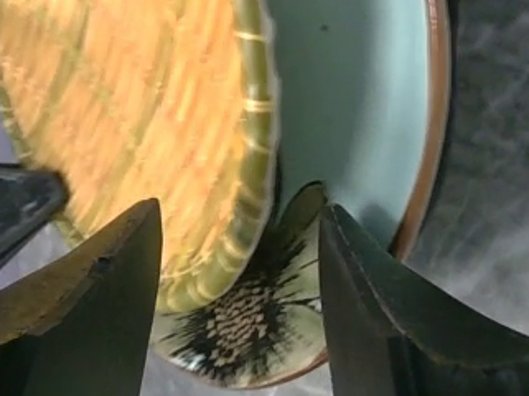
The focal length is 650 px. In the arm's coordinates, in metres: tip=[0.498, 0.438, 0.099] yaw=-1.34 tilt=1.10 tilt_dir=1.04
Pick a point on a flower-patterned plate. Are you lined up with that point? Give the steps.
Flower-patterned plate: pixel (247, 325)
Going straight down, the gripper lands at: (250, 214)
Gap right in the image: about -0.020 m
Gap up in the image: about -0.042 m
Image right, in the arm's axes = (cos(yaw), sin(yaw)) = (cos(-1.34), sin(-1.34)) = (0.229, -0.973)
Image up, in the arm's axes = (-sin(yaw), cos(yaw)) = (0.973, 0.229)
Move = gap right * image right + gap up * image up = -0.020 * (0.229, -0.973) + (-0.042) * (0.973, 0.229) = (-0.045, 0.010) m
Target = tip + move = (0.498, 0.438) + (-0.045, 0.010) = (0.453, 0.448) m
Distance to move = sqrt((-0.045)^2 + 0.010^2) = 0.046 m
Lined up (within 0.02 m)? 0.046 >= 0.02, so no
